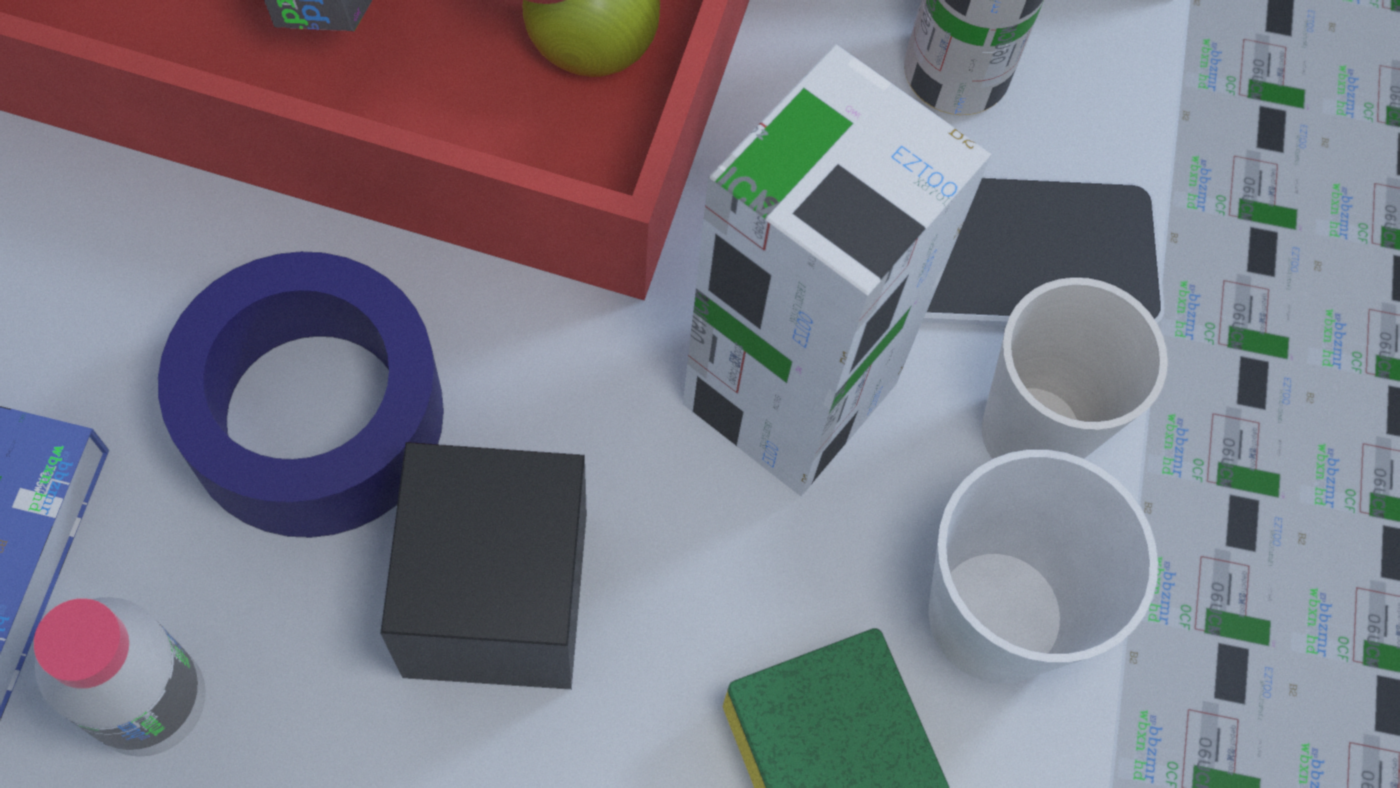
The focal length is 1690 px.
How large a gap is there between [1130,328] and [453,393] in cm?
29.4

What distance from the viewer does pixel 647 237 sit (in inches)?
28.18

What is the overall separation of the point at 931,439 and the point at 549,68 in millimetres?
257

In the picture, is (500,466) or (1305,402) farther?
(1305,402)

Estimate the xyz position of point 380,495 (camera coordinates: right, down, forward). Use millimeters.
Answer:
(-134, 43, 708)

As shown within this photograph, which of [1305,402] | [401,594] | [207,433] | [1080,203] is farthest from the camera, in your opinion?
[1305,402]

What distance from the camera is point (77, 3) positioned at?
815 mm

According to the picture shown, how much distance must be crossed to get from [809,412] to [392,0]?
1.058ft

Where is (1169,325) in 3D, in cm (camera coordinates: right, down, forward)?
(50.3, -7.3, 180.8)

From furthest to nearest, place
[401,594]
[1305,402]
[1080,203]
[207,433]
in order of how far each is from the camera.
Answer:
[1305,402] → [1080,203] → [207,433] → [401,594]

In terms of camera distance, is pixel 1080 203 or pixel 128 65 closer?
pixel 128 65

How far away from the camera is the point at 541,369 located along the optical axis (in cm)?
75.8

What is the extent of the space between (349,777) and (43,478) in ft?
0.582

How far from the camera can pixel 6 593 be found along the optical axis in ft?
2.229

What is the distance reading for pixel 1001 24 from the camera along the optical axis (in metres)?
0.746

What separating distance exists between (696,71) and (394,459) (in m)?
0.212

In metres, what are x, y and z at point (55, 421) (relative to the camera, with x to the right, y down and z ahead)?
(-0.271, 0.012, 0.708)

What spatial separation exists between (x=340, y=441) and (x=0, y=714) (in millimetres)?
176

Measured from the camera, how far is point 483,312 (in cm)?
76.7

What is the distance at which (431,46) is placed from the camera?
0.816 m

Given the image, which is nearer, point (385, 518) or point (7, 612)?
point (7, 612)

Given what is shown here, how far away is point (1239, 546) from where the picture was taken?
1717 millimetres

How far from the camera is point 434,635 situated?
632 millimetres
